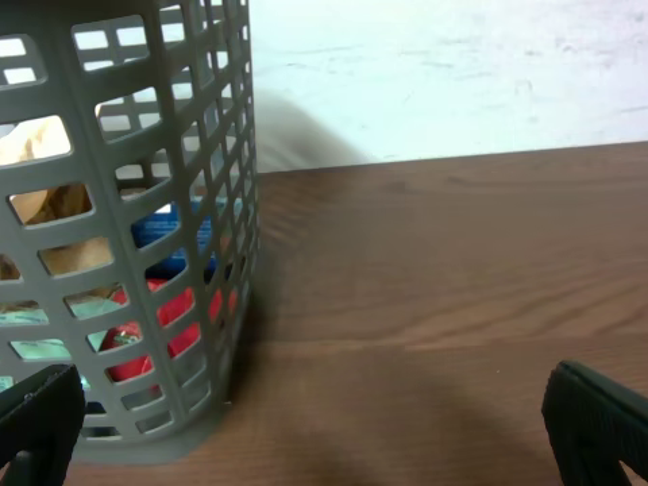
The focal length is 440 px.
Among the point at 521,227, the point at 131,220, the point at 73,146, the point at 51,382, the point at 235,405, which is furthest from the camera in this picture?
the point at 521,227

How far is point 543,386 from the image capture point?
29.4cm

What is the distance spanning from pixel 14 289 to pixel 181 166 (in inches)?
3.05

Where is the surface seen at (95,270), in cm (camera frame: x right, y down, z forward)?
(-8.7, 1.0, 16.3)

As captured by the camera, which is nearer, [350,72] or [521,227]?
[521,227]

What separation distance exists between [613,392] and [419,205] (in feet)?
1.473

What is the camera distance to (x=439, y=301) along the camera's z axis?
0.372 metres

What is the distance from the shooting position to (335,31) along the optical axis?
0.533m

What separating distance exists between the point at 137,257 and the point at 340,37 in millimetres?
459

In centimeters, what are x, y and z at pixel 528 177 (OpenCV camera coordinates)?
(25.6, -8.2, 55.2)

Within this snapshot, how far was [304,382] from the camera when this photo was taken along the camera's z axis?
311 millimetres

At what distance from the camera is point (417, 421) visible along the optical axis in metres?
0.279

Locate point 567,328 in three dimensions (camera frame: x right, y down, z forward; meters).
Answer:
(0.185, 0.065, 0.335)

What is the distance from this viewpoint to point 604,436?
0.245 ft

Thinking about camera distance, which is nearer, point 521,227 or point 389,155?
point 521,227

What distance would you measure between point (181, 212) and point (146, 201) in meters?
0.023

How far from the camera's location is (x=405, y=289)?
1.277 ft

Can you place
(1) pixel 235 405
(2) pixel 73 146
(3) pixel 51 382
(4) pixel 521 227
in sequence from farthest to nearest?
(4) pixel 521 227
(1) pixel 235 405
(2) pixel 73 146
(3) pixel 51 382

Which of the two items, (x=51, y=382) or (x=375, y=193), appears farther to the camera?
(x=375, y=193)

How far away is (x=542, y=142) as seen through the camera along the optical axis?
61.5cm

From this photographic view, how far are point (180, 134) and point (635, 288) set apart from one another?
38.0 cm

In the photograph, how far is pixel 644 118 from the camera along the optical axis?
0.600 meters

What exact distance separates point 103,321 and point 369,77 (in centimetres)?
48.1
